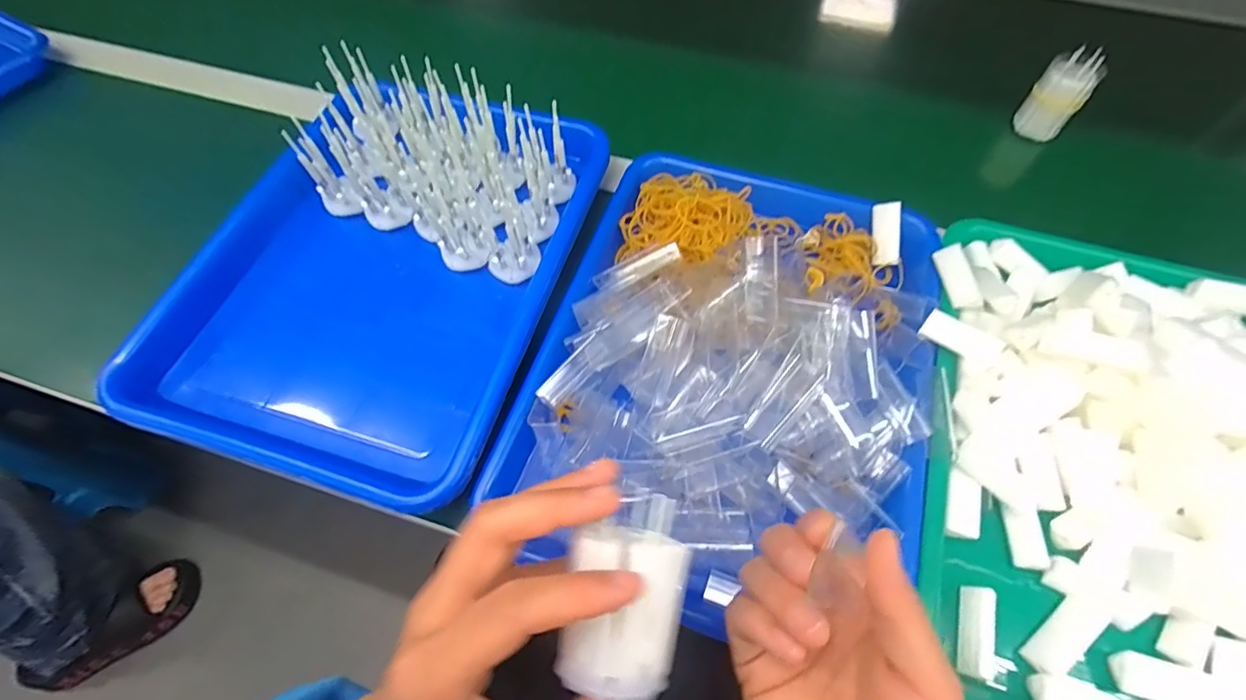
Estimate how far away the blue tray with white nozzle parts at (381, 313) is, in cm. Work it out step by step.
Opposite edges: (570, 117), (399, 512)
Actual span ≈ 31.1 cm
Apparent span = √((570 - 399)² + (512 - 117)²) = 430 px
Focal length ≈ 540 px
Distance from the camera = focal length × actual span / apparent span = 540 × 31.1 / 430 = 39.1 cm
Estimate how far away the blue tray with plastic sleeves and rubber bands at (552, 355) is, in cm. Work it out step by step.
Opposite edges: (704, 161), (707, 635)
Actual span ≈ 31.7 cm
Apparent span = √((707 - 704)² + (635 - 161)²) = 474 px
Distance from the camera = focal length × actual span / apparent span = 540 × 31.7 / 474 = 36.1 cm
